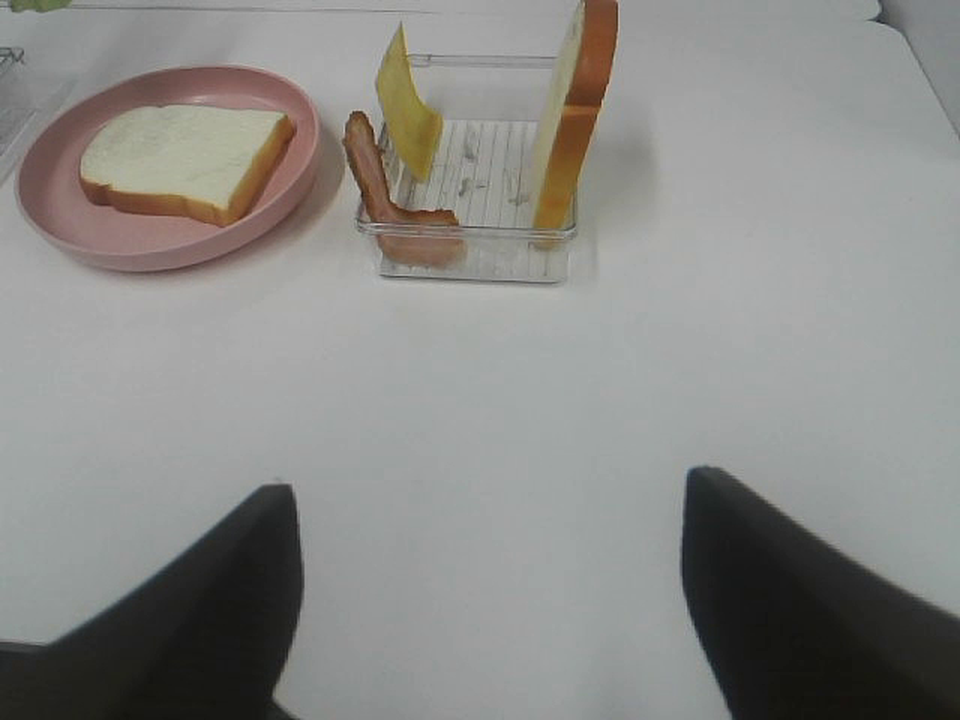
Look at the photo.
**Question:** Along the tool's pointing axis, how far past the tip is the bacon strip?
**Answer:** Looks like 34.8cm.

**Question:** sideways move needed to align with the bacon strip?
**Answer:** From here, 2.1cm left.

